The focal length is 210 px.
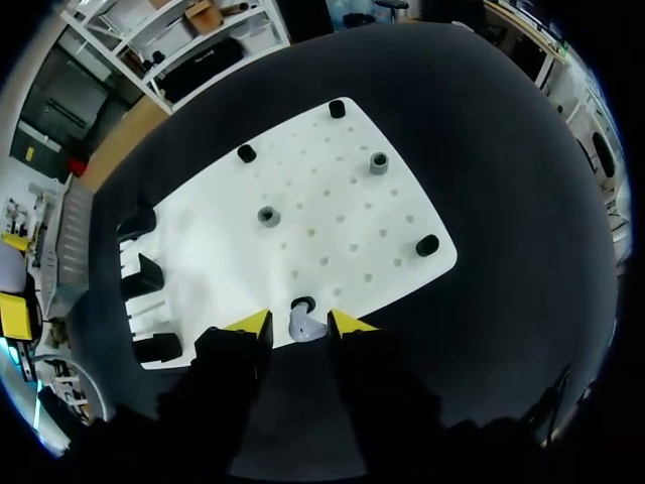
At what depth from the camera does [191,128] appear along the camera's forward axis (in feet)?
0.679

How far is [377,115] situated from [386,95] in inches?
1.24

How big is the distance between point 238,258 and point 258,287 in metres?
0.025

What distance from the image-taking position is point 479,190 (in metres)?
0.118

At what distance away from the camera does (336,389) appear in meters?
0.111

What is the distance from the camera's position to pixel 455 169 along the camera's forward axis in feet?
0.412

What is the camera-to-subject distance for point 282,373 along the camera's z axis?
12.1cm

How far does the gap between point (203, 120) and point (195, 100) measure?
0.238 ft

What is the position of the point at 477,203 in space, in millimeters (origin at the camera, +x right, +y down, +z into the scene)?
(121, -23, 116)

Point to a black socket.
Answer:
[302, 304]

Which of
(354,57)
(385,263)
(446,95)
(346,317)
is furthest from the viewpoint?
(354,57)

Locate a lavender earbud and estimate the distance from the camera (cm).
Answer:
(304, 325), 9.2 cm

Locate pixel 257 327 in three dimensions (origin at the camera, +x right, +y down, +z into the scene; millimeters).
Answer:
(-23, 42, 89)

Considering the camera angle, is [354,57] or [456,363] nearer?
[456,363]

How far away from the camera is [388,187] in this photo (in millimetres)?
129

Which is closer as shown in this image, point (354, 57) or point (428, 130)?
point (428, 130)

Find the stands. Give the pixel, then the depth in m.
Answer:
(142,274), 0.121 m

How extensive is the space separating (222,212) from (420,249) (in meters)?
0.140

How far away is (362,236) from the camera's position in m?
0.126

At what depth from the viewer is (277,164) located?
0.153 m
